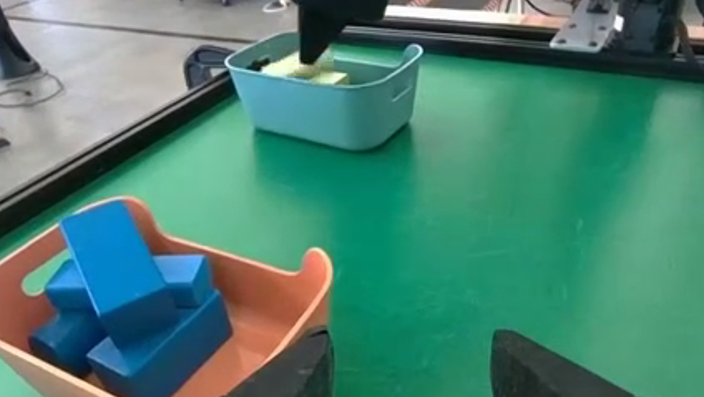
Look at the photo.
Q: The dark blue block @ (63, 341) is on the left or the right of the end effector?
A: Left.
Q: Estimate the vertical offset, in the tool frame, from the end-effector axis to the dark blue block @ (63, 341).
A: Down 2.6 inches.
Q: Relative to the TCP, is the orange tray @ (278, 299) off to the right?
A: Nope.
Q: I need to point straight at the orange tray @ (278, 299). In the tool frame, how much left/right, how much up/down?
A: Left 2.2 inches, down 2.3 inches.
